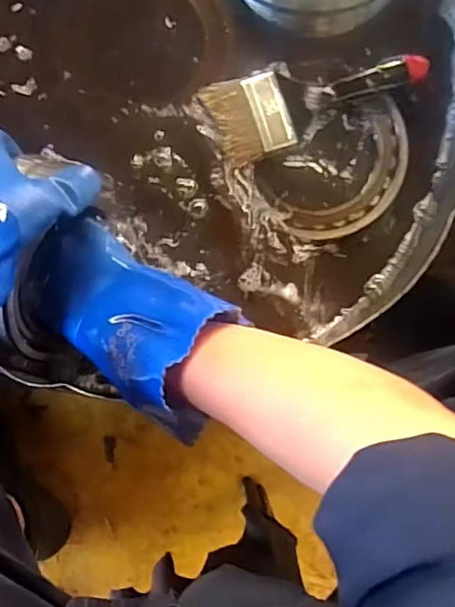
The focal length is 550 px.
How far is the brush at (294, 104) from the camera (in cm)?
48.9
